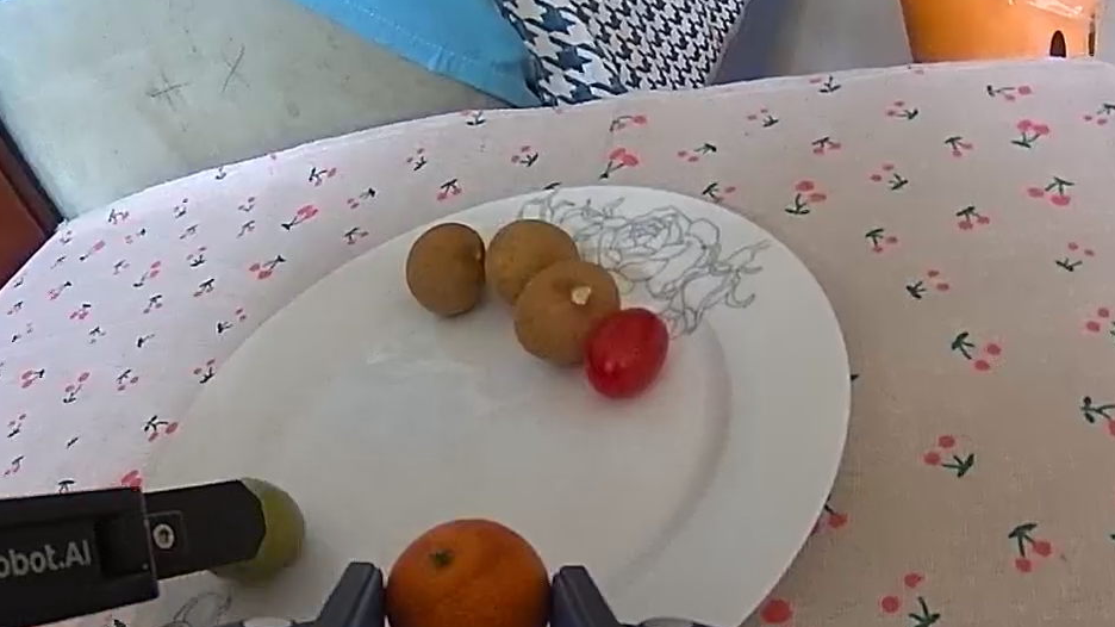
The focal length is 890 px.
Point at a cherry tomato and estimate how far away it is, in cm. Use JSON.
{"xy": [629, 342], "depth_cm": 22.4}
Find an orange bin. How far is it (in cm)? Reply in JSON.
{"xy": [960, 8], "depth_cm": 55.5}
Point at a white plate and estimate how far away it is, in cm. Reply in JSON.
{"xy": [398, 417], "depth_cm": 26.2}
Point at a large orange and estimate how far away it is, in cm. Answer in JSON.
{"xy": [471, 584], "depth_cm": 13.2}
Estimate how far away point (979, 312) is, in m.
0.206
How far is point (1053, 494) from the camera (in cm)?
16.2
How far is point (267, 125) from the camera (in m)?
0.429
